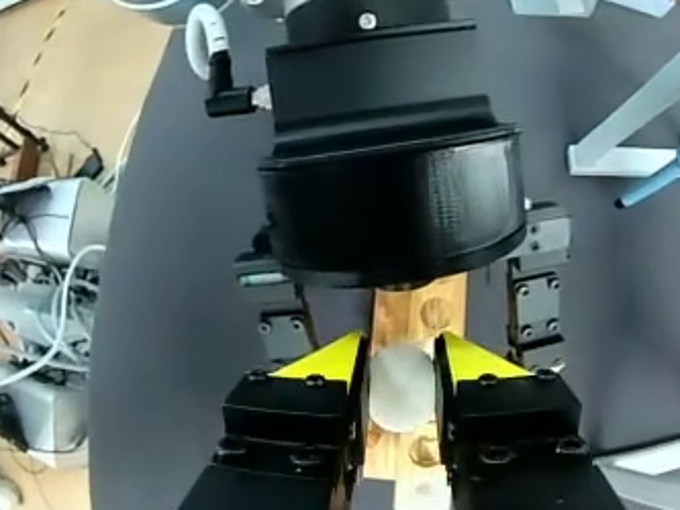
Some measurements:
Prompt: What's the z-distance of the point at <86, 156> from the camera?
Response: It's 147.2 centimeters away.

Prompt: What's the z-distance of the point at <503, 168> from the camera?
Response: It's 8.6 centimeters away.

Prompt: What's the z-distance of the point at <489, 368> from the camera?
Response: It's 11.2 centimeters away.

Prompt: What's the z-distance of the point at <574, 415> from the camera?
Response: It's 8.8 centimeters away.

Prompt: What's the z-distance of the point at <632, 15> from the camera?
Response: It's 37.1 centimeters away.

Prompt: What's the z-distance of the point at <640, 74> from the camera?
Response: It's 35.4 centimeters away.

